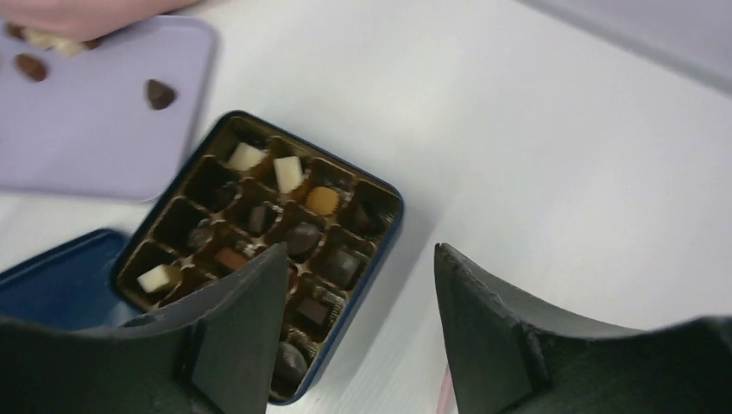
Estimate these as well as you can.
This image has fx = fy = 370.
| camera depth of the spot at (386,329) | 31.9cm |
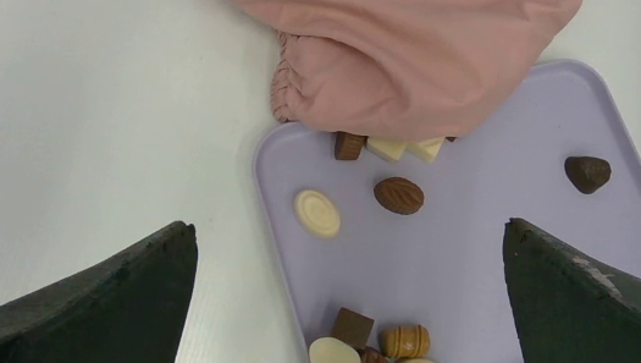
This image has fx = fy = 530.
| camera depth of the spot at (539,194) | 40.4cm |
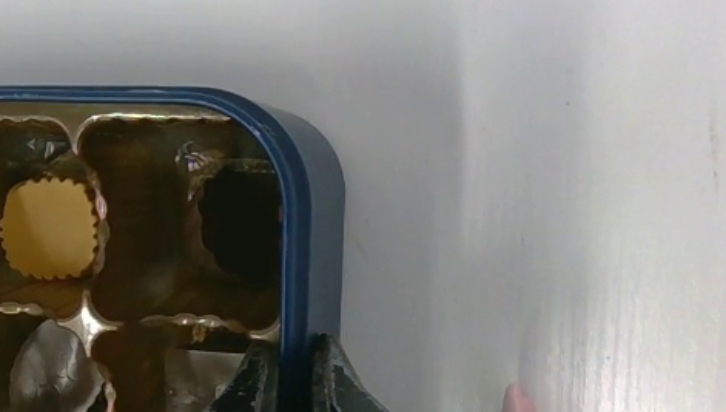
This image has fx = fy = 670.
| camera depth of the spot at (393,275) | 18.0cm |
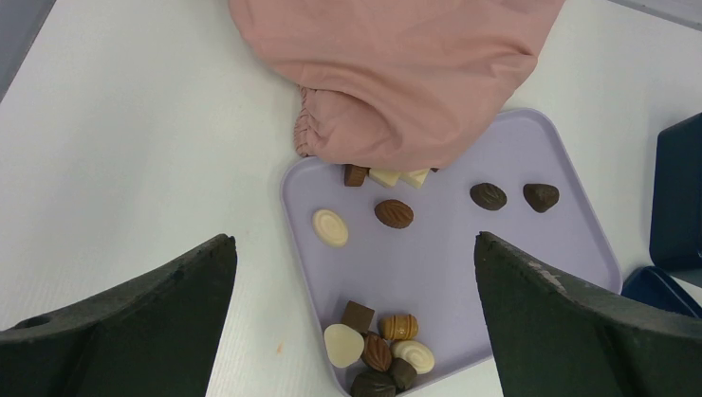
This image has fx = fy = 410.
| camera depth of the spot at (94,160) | 35.6cm |
